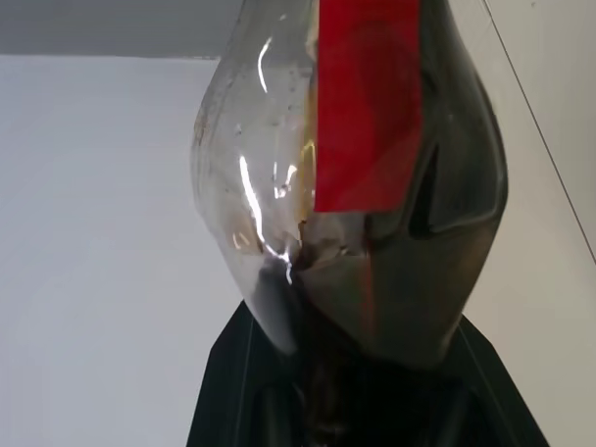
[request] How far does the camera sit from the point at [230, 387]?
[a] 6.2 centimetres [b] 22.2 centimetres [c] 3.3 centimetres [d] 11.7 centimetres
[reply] a
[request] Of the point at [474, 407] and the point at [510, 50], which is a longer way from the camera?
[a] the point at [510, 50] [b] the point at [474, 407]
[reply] a
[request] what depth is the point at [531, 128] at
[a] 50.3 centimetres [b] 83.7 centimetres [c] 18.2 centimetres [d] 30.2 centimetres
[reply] d
